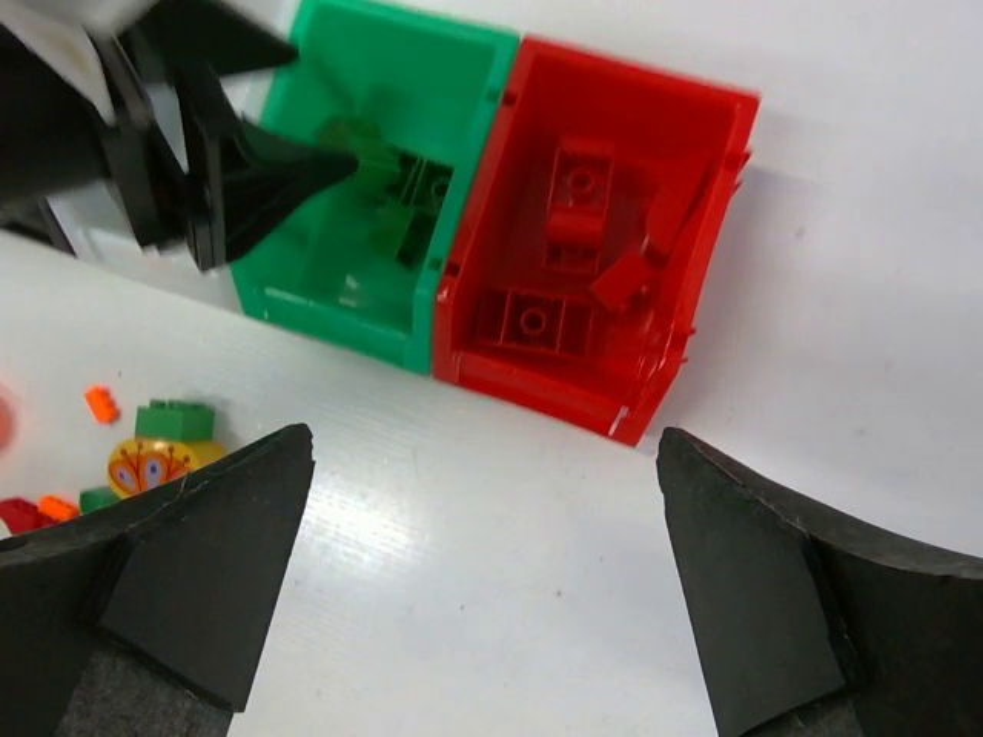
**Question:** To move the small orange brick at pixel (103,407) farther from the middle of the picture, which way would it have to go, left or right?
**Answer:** left

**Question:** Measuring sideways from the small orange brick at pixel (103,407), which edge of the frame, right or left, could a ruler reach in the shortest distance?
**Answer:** left

